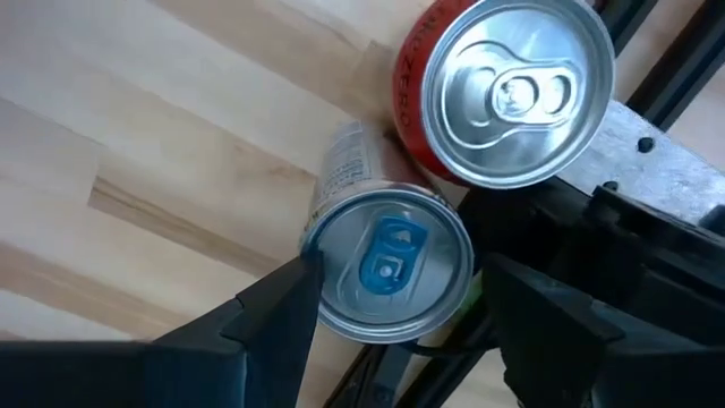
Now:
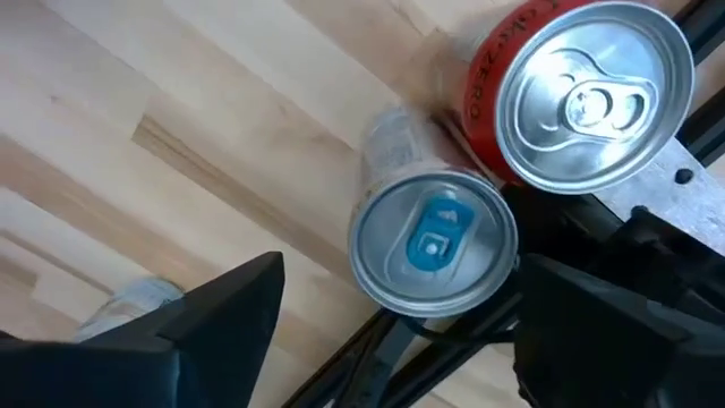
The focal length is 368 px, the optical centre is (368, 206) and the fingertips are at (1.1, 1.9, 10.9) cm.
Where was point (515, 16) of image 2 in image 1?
[426, 17]
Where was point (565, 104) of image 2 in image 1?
[491, 97]
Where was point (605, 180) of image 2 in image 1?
[551, 167]
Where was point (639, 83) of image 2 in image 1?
[560, 63]
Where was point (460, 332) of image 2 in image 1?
[457, 342]
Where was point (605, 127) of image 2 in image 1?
[537, 113]
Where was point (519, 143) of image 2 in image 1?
[455, 144]
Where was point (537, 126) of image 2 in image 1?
[468, 124]
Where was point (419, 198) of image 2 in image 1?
[370, 220]
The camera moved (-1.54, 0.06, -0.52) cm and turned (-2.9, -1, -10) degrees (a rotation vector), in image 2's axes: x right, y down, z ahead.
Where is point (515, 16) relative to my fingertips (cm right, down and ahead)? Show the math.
Match in image 1: (426, 17)
Lens distortion: small
With the camera's turn undone = (426, 17) rotated by (2.9, 1, 10) degrees = (469, 6)
Shift in x = 469 - 515 = -46 px
Pixels from centre = 469 - 368 = 101 px
Depth = (focal length × move right - pixels from centre × move ahead) / shift = (368 × (-1.54) - 101 × (-0.52)) / (-46) = (-566.72 - (-52.52)) / (-46) = -514.2 / (-46) = 11.2 cm
Right of the camera = (x - centre x) × depth / focal length = (515 - 368) × 11.2 / 368 = 4.5 cm
Down from the camera = (y - centre y) × depth / focal length = (16 - 206) × 11.2 / 368 = -5.8 cm
Offset = (right, down, depth) - fingertips = (4.5, -5.8, 11.2) - (1.1, 1.9, 10.9) = (3.4, -7.7, 0.3) cm
Between the fingers? no
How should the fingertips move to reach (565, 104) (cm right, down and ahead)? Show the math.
Match in image 1: (491, 97)
Lens distortion: small
With the camera's turn undone = (491, 97) rotated by (2.9, 1, 10) degrees = (519, 100)
Shift in x = 519 - 565 = -46 px
Pixels from centre = 519 - 368 = 151 px
Depth = (focal length × move right - pixels from centre × move ahead) / shift = (368 × (-1.54) - 151 × (-0.52)) / (-46) = (-566.72 - (-78.52)) / (-46) = -488.2 / (-46) = 10.6 cm
Right of the camera = (x - centre x) × depth / focal length = (565 - 368) × 10.6 / 368 = 5.7 cm
Down from the camera = (y - centre y) × depth / focal length = (104 - 206) × 10.6 / 368 = -2.9 cm
Offset = (right, down, depth) - fingertips = (5.7, -2.9, 10.6) - (1.1, 1.9, 10.9) = (4.6, -4.8, -0.3) cm
Between the fingers? no
